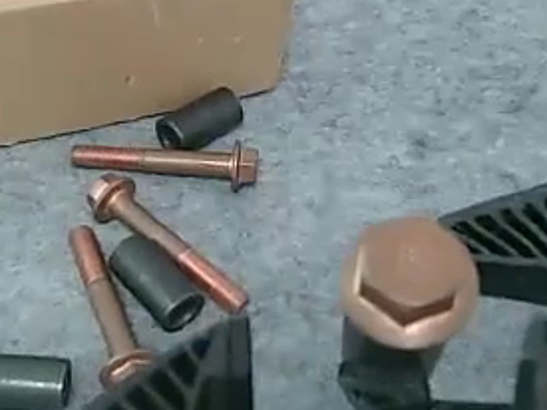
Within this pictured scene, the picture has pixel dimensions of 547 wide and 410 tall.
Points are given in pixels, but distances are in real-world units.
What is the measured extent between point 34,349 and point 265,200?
10.8 cm

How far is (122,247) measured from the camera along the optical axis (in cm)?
32.4

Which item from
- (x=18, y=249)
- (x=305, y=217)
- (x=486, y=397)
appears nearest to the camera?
(x=486, y=397)

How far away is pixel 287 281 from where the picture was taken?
33.9 cm

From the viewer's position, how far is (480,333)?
13.08 inches

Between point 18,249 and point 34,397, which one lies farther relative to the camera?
point 18,249

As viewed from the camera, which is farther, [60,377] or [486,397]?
[486,397]

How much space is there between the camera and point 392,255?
5.11 inches

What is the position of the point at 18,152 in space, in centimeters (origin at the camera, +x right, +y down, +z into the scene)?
(-10.4, -2.2, 37.0)

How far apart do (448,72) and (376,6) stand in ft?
0.190

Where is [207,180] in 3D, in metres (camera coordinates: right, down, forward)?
(-0.027, -0.010, 0.369)

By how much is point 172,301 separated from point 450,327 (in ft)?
0.618

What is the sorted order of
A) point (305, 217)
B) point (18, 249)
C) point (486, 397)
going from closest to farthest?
point (486, 397)
point (18, 249)
point (305, 217)

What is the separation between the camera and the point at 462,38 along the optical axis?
17.72 inches

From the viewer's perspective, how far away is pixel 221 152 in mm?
364

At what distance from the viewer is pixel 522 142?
0.403 metres

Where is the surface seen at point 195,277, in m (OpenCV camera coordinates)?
(-0.028, 0.026, 0.328)

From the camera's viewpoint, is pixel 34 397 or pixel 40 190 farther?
pixel 40 190

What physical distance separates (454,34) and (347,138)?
3.96 inches

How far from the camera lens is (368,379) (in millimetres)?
148

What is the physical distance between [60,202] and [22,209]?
1.4cm

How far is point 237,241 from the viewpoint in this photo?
34.9cm

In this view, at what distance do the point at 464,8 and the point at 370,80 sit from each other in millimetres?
83
